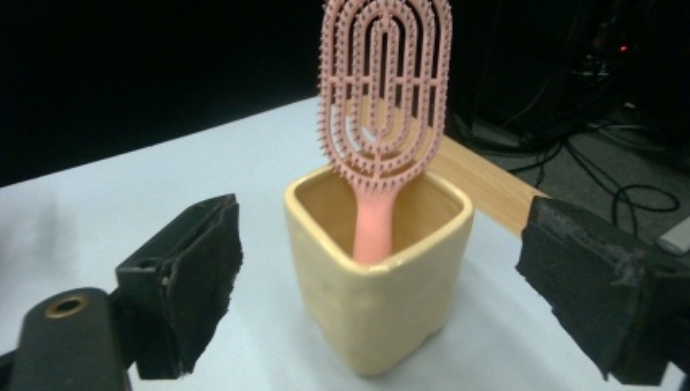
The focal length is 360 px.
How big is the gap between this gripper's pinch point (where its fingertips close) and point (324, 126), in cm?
9.7

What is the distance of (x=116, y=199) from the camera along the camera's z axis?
373 mm

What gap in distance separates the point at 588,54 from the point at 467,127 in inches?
25.74

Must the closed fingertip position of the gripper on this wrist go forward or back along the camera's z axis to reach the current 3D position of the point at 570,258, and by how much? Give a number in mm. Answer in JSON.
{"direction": "back", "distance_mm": 36}

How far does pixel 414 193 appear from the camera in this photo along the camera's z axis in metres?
0.22

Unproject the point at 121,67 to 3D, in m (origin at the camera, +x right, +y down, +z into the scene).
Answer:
(-0.275, -0.157, 0.432)

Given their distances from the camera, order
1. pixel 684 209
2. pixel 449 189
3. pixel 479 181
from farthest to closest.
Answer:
pixel 684 209 > pixel 479 181 > pixel 449 189

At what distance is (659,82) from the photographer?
1456 millimetres

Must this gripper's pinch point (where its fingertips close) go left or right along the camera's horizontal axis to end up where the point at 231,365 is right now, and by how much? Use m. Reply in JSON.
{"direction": "left", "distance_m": 0.084}

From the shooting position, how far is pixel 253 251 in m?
0.31

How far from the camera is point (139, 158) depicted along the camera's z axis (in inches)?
17.01

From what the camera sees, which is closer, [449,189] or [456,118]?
[449,189]

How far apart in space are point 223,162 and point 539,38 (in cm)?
125.8

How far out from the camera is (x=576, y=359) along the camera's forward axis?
229 millimetres

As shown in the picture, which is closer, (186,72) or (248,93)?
(186,72)

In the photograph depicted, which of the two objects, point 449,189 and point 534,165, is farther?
point 534,165

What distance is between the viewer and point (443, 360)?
0.23 meters

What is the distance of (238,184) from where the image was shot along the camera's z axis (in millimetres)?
387

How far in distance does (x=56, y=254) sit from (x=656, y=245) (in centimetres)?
143.5

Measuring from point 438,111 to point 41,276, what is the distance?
13.54 inches

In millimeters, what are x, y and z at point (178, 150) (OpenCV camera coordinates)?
(-208, -56, 442)

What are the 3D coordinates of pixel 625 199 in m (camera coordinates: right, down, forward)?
(1.014, 0.016, 1.264)

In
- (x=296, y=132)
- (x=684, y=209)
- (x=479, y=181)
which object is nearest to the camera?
(x=479, y=181)

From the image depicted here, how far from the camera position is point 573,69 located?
1396mm

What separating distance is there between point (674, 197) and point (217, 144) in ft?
5.14

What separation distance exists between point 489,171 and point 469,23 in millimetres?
962

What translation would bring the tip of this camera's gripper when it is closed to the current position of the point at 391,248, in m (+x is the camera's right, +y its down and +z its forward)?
(0.019, 0.025, 0.098)
